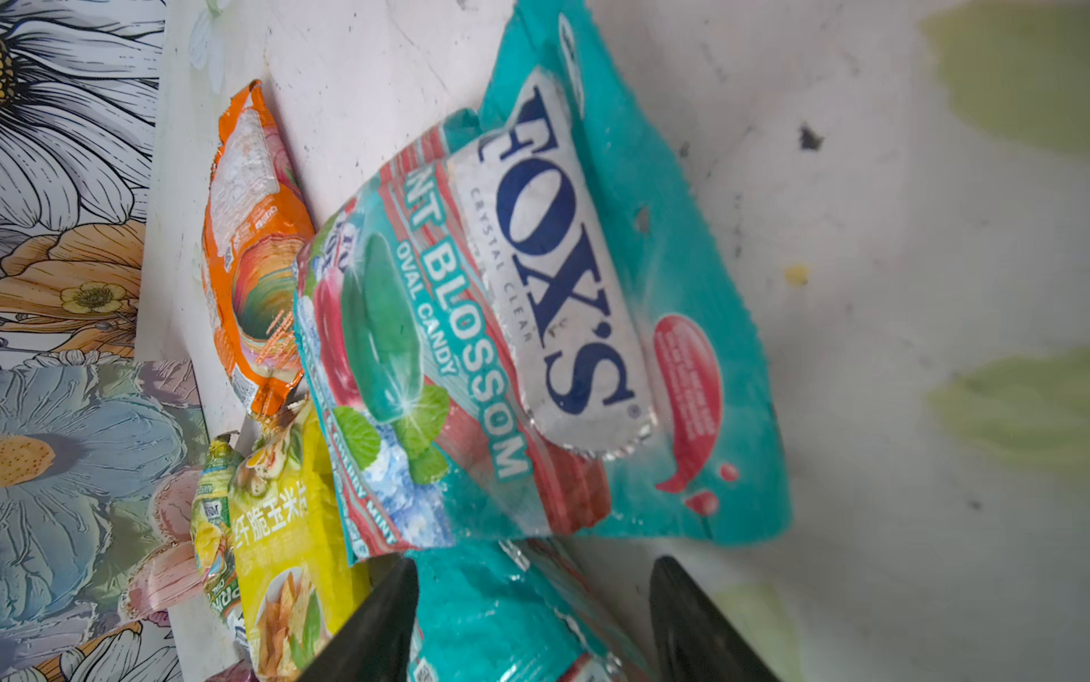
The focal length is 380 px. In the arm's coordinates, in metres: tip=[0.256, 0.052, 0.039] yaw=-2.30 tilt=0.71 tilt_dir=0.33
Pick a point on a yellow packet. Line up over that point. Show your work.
Yellow packet: pixel (301, 588)
Where the gripper would land: (597, 518)
Gap right in the picture ≈ -0.141 m
Gap up in the picture ≈ -0.067 m
Picture right, in the arm's axes = (cos(yaw), sin(yaw)) = (cos(-2.30), sin(-2.30)) = (-0.666, -0.746)
Picture up, in the arm's axes = (-sin(yaw), cos(yaw)) = (0.746, -0.666)
Move = gap right × picture right + gap up × picture up = -0.141 × (-0.666, -0.746) + (-0.067) × (0.746, -0.666) = (0.044, 0.150) m
Goal = tip + move = (0.256, 0.052) + (0.044, 0.150) = (0.300, 0.202) m
Length of the move = √(0.044² + 0.150²) = 0.156 m
Lined up already (within 0.02 m)? 0.156 ≥ 0.02, so no
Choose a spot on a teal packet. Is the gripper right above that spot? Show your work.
Teal packet: pixel (531, 353)
Where the gripper would land: (597, 518)
Gap right in the picture ≈ -0.004 m
Gap up in the picture ≈ 0.051 m
Picture right, in the arm's axes = (cos(yaw), sin(yaw)) = (cos(-2.30), sin(-2.30)) = (-0.666, -0.746)
Picture up, in the arm's axes = (-sin(yaw), cos(yaw)) = (0.746, -0.666)
Move = gap right × picture right + gap up × picture up = -0.004 × (-0.666, -0.746) + 0.051 × (0.746, -0.666) = (0.041, -0.031) m
Goal = tip + move = (0.256, 0.052) + (0.041, -0.031) = (0.297, 0.021) m
Length of the move = √(0.041² + (-0.031)²) = 0.051 m
Lined up (within 0.02 m)? 0.051 ≥ 0.02, so no
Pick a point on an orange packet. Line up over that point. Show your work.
Orange packet: pixel (259, 228)
Where the gripper would land: (597, 518)
Gap right in the picture ≈ -0.183 m
Gap up in the picture ≈ 0.097 m
Picture right, in the arm's axes = (cos(yaw), sin(yaw)) = (cos(-2.30), sin(-2.30)) = (-0.666, -0.746)
Picture up, in the arm's axes = (-sin(yaw), cos(yaw)) = (0.746, -0.666)
Move = gap right × picture right + gap up × picture up = -0.183 × (-0.666, -0.746) + 0.097 × (0.746, -0.666) = (0.194, 0.072) m
Goal = tip + move = (0.256, 0.052) + (0.194, 0.072) = (0.450, 0.124) m
Length of the move = √(0.194² + 0.072²) = 0.207 m
Lined up already (within 0.02 m)? 0.207 ≥ 0.02, so no
